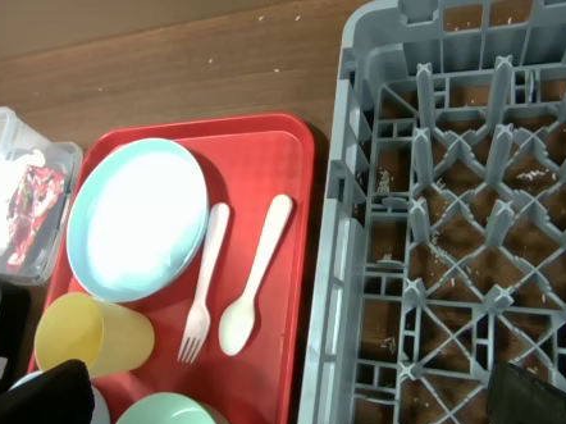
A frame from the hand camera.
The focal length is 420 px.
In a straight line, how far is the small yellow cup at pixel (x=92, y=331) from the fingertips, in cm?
Around 32.0cm to the small yellow cup at pixel (x=92, y=331).
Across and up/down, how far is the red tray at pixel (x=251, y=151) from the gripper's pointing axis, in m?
To line the gripper up with the red tray at pixel (x=251, y=151) in its own frame, it should move 0.042m left and 0.036m down.
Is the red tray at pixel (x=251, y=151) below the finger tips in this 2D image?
No.
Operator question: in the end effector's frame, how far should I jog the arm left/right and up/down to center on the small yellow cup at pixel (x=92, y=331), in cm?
To line the gripper up with the small yellow cup at pixel (x=92, y=331) in its own frame, it should move 17.2cm left and 15.9cm down.
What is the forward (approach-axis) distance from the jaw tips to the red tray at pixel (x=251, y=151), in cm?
About 36.1cm.
